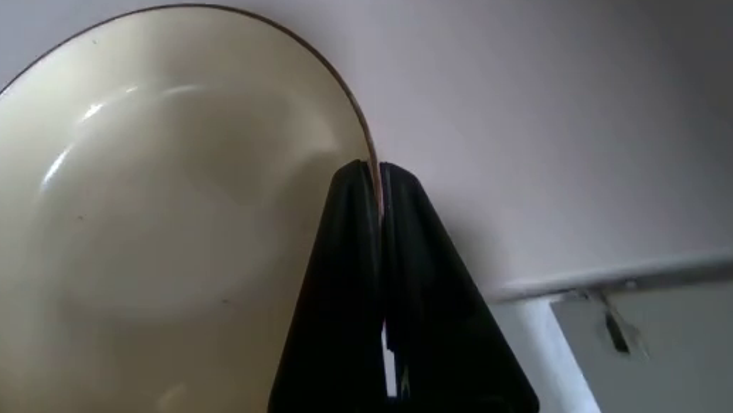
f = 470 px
Q1. Camera distance of the point at (462, 21) (cm)? Leave out the unit.
A1. 18.4

Q2. The point at (668, 124) — depth (cm)? Leave out the unit.
A2. 16.0

Q3. Please report the distance between the lens and the point at (366, 48). Answer in cm. Leave out the unit.
A3. 18.7

Q4. How far does the camera sit from the point at (244, 395) (cm)? Leave out the unit.
A4. 14.6

Q5. What is the depth value of the point at (82, 251) (cm)? Leave out the unit.
A5. 16.0

Q6. Please tell me the depth of the point at (53, 314) as seen from the camera. Answer in cm. Leave out the unit.
A6. 15.4

Q7. Where along the depth axis is the point at (645, 121), counting from the camera (cm)? Leave out the unit.
A7. 16.2

